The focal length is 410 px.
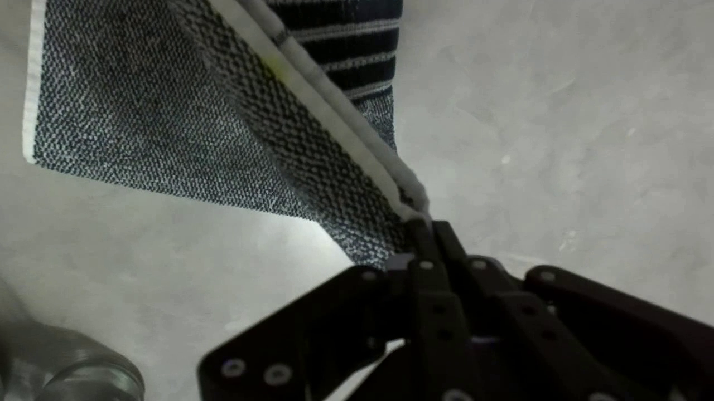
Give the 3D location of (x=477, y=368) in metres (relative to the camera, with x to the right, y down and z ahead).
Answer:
(0.022, 0.031, 0.077)

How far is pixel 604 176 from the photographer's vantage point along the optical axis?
1.264 feet

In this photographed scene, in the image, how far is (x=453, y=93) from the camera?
1.095ft

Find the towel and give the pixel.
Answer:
(157,117)

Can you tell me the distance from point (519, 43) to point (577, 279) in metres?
0.268

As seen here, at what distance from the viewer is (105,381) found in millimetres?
346

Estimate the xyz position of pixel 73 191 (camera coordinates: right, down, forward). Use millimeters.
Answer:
(-212, -8, 305)

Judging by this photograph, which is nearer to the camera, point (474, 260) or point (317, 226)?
point (474, 260)

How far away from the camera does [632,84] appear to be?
0.361 meters

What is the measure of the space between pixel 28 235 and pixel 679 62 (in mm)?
556

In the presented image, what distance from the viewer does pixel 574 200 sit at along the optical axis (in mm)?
387

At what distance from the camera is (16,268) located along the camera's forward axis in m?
0.315

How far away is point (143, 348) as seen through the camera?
355 mm

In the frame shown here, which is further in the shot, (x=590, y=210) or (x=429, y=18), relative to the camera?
(x=590, y=210)

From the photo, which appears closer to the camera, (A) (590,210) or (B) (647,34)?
(B) (647,34)

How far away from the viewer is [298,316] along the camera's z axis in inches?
4.01

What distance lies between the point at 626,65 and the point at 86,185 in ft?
1.477

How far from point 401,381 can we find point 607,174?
0.381 meters
